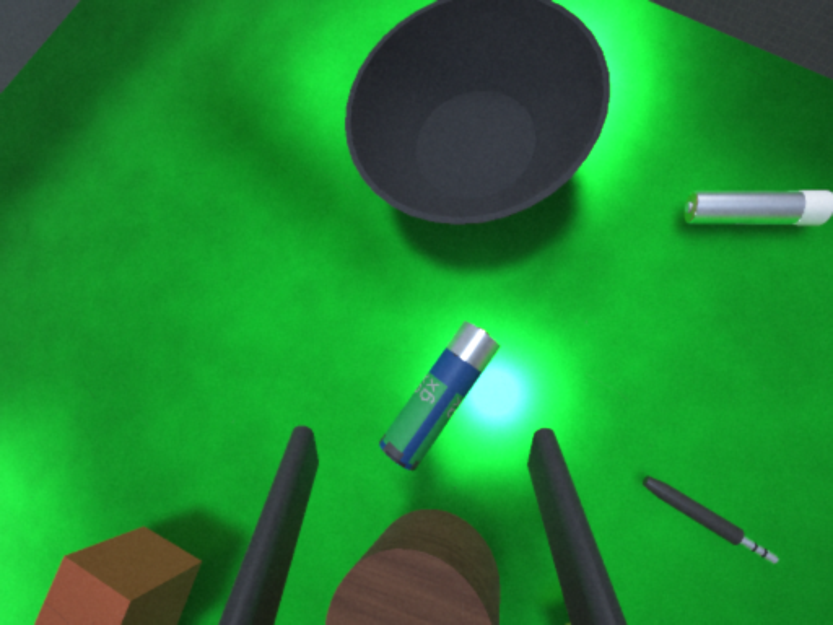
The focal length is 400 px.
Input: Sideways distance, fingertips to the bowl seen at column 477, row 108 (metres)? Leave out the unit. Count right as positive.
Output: 0.029
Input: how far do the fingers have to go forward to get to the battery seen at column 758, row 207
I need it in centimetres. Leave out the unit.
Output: 7.5
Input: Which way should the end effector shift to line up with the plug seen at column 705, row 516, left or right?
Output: right
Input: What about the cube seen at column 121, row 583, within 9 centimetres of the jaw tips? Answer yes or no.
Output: no
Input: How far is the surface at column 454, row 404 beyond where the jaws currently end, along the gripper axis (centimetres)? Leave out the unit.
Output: 3.9
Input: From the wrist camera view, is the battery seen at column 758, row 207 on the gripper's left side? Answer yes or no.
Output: no
